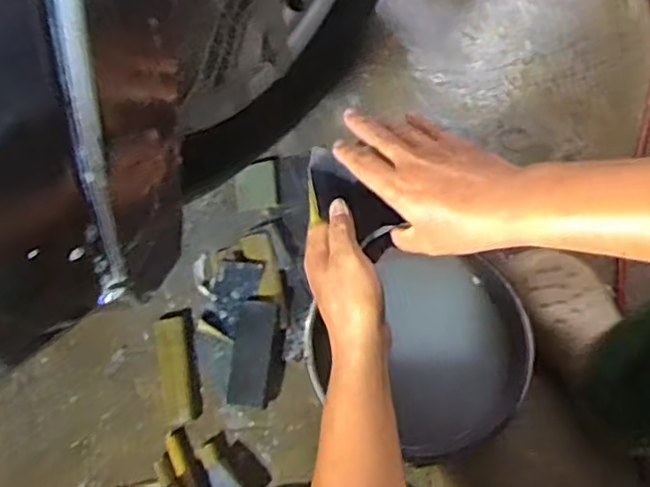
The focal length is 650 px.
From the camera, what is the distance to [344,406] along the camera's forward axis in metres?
0.499

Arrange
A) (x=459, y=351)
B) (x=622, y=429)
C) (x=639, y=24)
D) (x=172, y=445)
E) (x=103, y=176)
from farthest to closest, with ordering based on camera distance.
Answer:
(x=639, y=24)
(x=172, y=445)
(x=622, y=429)
(x=459, y=351)
(x=103, y=176)

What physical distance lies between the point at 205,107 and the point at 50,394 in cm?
46.8

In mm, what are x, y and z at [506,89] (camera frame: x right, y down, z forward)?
(286, -243, 1021)

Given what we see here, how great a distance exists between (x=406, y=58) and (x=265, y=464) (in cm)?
65.6

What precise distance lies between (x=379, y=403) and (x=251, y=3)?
0.480 m

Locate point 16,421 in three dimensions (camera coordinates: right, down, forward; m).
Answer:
(-0.445, 0.257, 0.932)

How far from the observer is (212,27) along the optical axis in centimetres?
68.2

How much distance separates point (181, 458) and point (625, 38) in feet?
3.049

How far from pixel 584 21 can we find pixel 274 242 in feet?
2.041

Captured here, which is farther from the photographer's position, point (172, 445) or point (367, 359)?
point (172, 445)

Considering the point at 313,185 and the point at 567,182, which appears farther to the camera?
the point at 313,185

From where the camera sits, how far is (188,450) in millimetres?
881

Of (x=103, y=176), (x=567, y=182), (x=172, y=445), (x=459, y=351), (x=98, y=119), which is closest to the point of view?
(x=98, y=119)

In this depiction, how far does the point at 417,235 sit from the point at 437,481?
48.9 cm

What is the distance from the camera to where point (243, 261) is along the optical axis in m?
0.947

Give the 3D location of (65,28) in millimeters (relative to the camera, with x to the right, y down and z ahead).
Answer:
(-103, -85, 256)

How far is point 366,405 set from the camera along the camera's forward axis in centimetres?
50.1

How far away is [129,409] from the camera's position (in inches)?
36.66

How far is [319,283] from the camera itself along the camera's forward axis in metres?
0.544

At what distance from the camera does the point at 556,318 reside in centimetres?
81.0

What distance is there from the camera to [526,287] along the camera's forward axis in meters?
0.830

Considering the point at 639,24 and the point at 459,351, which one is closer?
the point at 459,351
